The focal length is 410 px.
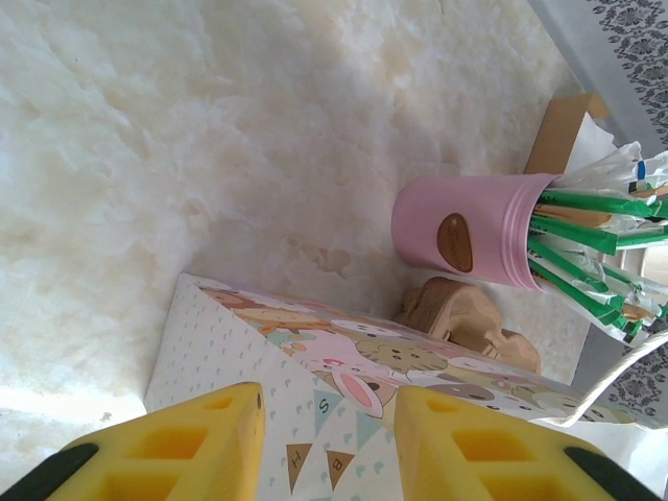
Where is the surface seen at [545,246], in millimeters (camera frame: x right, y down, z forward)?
(165, -5, 309)

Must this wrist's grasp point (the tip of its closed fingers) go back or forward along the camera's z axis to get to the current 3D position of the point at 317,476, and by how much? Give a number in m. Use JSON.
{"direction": "forward", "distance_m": 0.040}

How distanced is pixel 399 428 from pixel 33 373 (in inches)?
11.56

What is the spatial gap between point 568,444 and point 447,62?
0.482 m

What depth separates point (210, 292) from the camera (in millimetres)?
273

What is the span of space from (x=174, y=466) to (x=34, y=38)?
1.019 feet

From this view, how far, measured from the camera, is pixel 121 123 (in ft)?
0.962

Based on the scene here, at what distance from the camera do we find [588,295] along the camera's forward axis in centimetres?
28.0

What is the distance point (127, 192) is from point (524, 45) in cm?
52.9

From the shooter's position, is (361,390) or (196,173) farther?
(196,173)

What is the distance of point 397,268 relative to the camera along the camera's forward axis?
1.510 ft

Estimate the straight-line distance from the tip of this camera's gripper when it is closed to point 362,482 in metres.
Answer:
0.044

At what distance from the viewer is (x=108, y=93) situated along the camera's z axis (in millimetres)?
286

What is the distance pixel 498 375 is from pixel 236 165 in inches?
9.97

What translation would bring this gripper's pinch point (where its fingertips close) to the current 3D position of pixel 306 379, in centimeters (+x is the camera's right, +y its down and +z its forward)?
(-0.9, 1.4, 6.5)

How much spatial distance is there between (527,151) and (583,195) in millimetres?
321

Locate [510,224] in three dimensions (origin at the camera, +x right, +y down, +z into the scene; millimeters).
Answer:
(148, -23, 328)

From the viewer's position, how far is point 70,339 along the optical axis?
0.292m

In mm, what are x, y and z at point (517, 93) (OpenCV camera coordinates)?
(254, -214, 543)

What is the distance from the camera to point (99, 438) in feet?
0.216

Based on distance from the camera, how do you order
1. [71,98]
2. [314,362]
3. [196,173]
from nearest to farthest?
1. [314,362]
2. [71,98]
3. [196,173]

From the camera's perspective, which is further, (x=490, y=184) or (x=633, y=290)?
(x=490, y=184)

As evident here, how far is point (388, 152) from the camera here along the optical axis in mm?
434

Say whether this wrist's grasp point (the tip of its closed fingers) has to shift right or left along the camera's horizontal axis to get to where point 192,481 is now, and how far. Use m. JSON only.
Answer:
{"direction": "left", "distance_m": 0.019}

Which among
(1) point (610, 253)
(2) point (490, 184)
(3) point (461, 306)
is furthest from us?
(3) point (461, 306)

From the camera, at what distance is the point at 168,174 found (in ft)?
1.034

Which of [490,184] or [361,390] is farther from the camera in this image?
[490,184]
